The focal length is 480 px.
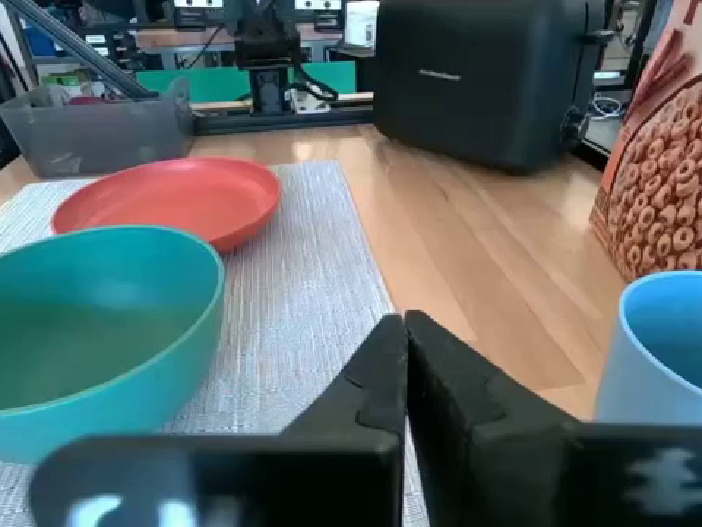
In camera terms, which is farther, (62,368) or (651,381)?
(62,368)

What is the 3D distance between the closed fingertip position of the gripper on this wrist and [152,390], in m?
0.135

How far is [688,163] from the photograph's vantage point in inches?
12.26

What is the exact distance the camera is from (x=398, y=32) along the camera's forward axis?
549 mm

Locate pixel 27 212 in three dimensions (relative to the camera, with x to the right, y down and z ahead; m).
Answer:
(-0.334, -0.052, 0.481)

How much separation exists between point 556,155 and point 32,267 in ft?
1.643

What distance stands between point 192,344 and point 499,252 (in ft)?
0.932

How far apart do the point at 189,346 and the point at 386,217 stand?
0.943ft

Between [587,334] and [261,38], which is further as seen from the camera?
[261,38]

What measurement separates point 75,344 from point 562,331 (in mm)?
316

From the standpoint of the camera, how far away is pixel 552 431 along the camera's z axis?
0.040 meters

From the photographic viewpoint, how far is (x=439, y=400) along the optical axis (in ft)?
0.238

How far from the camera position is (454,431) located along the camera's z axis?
0.067 m

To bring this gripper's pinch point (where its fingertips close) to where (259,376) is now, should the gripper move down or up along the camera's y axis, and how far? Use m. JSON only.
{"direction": "down", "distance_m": 0.051}

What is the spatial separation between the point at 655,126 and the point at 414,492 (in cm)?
31.4

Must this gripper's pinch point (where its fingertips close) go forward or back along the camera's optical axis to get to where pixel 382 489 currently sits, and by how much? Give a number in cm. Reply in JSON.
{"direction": "back", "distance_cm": 7.3}

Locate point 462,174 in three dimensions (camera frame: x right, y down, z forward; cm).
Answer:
(13.0, -10.3, 55.1)

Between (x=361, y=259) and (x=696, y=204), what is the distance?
0.235 m

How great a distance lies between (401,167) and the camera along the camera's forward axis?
571 mm

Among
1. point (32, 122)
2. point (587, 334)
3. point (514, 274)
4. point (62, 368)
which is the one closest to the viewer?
point (62, 368)

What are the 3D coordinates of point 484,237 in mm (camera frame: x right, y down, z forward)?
(121, -23, 427)

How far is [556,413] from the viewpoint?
0.205 ft

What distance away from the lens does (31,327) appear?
277mm

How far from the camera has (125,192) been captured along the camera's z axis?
0.476 m

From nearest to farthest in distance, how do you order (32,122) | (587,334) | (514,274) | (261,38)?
(587,334)
(514,274)
(32,122)
(261,38)

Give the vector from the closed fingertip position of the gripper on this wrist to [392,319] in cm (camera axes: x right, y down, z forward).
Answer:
(-0.1, -0.7, -0.9)

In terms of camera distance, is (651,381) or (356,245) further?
(356,245)
